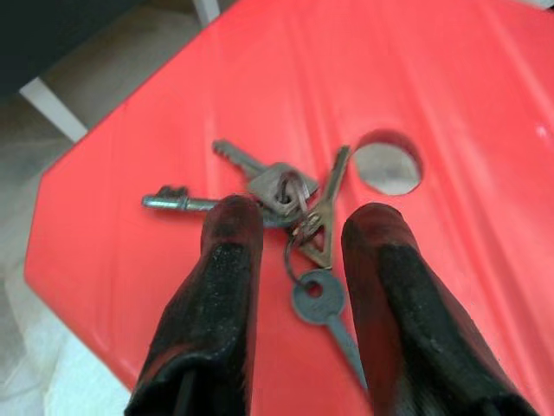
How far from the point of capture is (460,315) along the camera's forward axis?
0.060m

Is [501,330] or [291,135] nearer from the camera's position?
[501,330]

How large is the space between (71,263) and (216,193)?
6.5 cm

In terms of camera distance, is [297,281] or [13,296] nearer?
[297,281]

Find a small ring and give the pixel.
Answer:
(299, 192)

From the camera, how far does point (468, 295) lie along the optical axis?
0.399 ft

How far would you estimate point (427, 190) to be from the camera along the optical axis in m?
0.140

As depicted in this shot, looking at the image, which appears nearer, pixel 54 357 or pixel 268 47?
pixel 268 47

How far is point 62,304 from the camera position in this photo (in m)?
0.135

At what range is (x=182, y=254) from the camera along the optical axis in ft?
0.453

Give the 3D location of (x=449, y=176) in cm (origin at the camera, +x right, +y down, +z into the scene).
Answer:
(6.9, -1.2, 14.2)

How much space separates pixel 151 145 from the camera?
6.42 inches

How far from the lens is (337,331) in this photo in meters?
0.114

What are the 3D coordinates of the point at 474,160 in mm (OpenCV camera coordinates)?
(81, -18, 145)

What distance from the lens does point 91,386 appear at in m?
0.518

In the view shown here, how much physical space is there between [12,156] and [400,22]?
2.843ft

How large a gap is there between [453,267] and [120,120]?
0.161 metres

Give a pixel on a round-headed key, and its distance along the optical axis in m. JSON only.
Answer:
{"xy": [317, 299], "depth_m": 0.120}
